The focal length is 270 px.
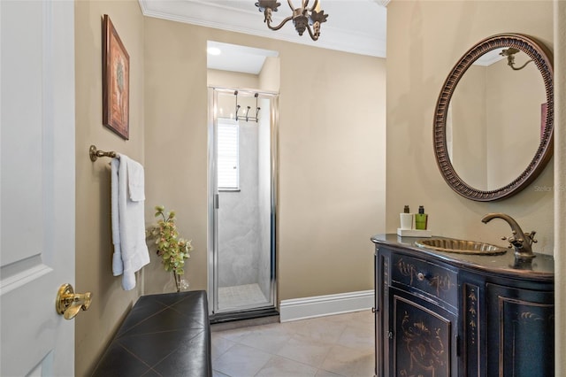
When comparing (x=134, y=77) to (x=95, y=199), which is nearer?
(x=95, y=199)

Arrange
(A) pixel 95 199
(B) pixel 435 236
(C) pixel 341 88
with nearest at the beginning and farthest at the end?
(A) pixel 95 199 < (B) pixel 435 236 < (C) pixel 341 88

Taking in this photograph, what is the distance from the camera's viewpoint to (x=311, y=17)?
1626 mm

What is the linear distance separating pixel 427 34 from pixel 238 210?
2.14 metres

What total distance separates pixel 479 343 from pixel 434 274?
11.0 inches

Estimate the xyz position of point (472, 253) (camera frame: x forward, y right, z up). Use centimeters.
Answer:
(113, 79, -27)

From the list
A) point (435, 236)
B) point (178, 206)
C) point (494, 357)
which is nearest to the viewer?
point (494, 357)

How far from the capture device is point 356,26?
8.87ft

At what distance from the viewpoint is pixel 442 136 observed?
1587 millimetres

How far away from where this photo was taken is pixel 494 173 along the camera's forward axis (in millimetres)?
1319

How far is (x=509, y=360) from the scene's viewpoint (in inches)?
36.0

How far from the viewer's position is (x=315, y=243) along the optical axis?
2.82m

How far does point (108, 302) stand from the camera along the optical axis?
1.45 meters

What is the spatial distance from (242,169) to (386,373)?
205cm

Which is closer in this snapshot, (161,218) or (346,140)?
(161,218)

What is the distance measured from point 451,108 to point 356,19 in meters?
1.58

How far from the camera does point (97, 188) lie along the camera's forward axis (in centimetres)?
132

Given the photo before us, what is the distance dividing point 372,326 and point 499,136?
2.01 metres

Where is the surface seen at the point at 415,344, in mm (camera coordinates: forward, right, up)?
(1296, 633, -747)

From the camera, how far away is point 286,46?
271 cm

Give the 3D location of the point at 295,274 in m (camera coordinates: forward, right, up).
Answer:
(2.74, 0.13, -0.87)

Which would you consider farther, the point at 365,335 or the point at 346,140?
the point at 346,140

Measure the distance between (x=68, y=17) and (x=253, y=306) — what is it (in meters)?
2.60
